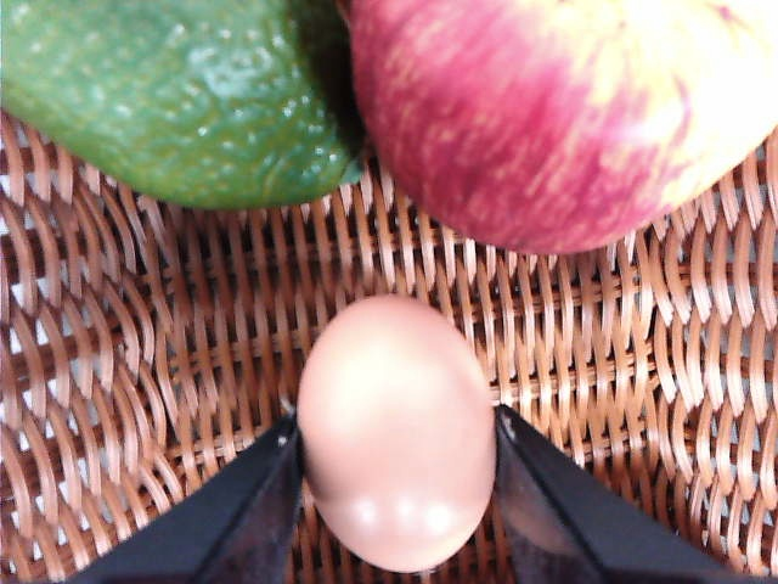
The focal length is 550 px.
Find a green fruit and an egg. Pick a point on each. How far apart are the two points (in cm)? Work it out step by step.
Green fruit: at (207, 102), depth: about 8.9 cm
Egg: at (395, 414), depth: about 10.7 cm
Difference across the image: about 6.2 cm
Depth difference = 10.7 - 8.9 = 1.8 cm
Total distance = sqrt(difference across the image^2 + depth difference^2) = sqrt(6.2^2 + 1.8^2) = 6.5 cm
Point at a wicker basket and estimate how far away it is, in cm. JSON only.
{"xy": [161, 325], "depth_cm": 14.1}
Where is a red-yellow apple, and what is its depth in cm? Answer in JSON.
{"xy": [547, 124], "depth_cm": 7.0}
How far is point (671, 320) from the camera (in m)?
0.14
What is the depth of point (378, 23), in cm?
7.6
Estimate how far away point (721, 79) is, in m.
0.07
